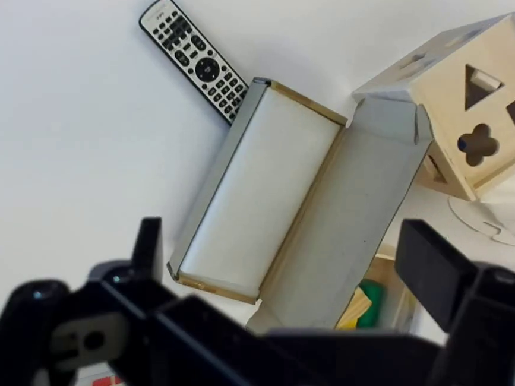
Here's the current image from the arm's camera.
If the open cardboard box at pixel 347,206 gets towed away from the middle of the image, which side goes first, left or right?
Right
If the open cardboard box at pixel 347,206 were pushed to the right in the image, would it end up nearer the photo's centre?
No
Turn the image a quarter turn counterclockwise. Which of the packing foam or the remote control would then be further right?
The packing foam
